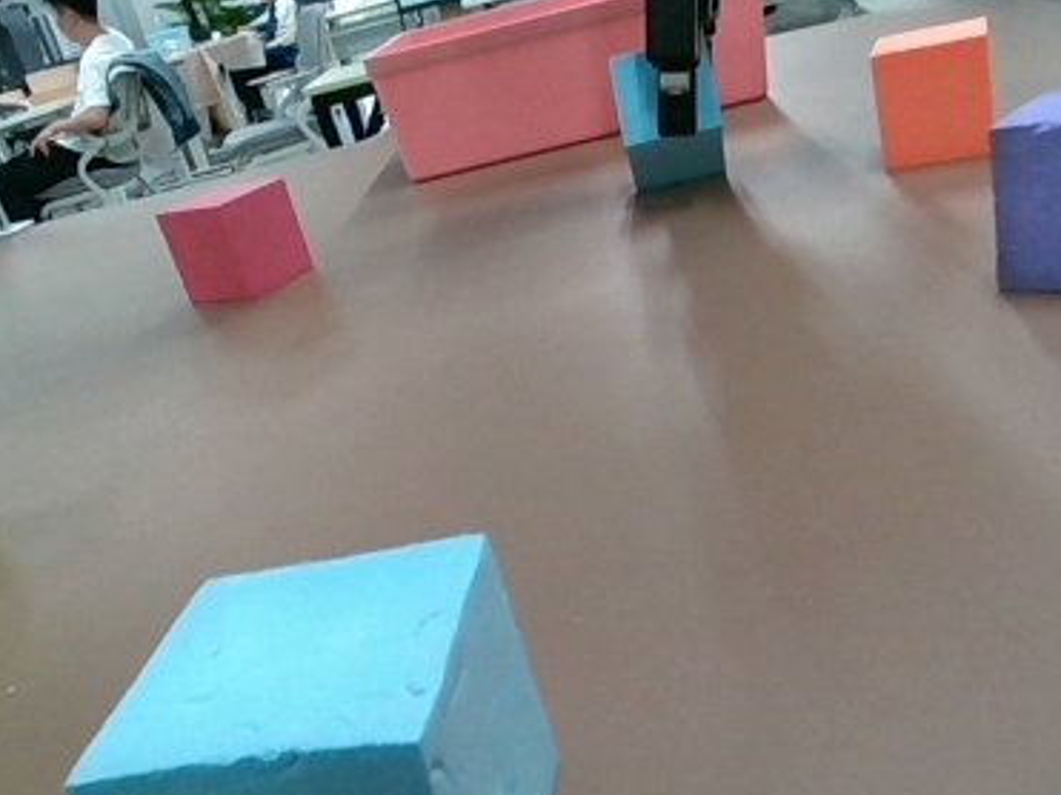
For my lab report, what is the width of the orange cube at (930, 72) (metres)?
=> 0.060
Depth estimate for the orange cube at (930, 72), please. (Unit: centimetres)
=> 58.9
